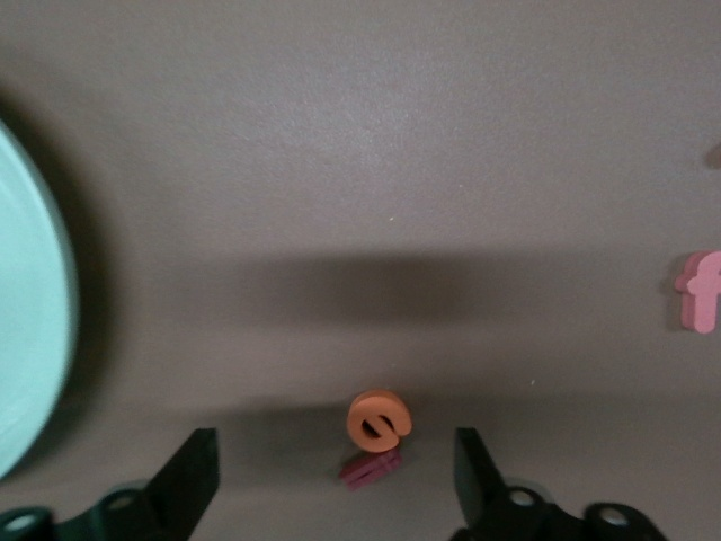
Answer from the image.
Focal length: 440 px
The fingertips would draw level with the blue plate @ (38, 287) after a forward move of 1.2 centimeters.
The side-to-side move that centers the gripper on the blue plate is 11.9 centimeters to the left.
